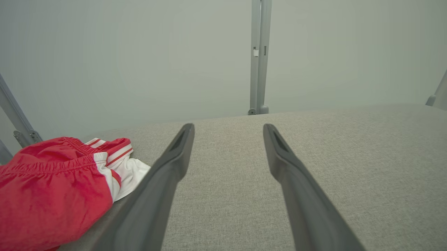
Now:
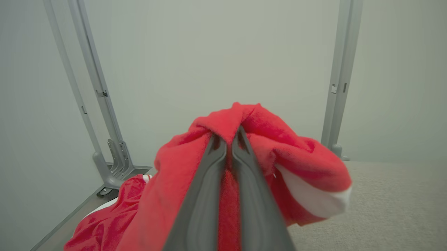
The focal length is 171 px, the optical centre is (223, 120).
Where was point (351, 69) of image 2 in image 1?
[268, 32]
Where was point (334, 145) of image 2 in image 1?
[262, 106]
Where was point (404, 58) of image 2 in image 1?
[311, 20]
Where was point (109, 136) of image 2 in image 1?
[15, 128]
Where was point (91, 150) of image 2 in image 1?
out of view
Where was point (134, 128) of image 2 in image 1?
[46, 114]
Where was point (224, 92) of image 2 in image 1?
[147, 60]
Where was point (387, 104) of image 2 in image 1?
[300, 64]
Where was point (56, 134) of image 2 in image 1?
out of view
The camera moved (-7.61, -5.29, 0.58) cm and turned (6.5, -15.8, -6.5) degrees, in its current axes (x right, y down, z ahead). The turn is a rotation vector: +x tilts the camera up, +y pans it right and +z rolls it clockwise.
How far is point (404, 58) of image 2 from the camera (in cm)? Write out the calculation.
Match in image 1: (311, 20)
Lens distortion: too large to triangulate
Depth ~ 54.1 cm
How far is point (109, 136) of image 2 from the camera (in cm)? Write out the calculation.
Match in image 1: (15, 128)
Lens distortion: too large to triangulate
Depth ~ 84.5 cm
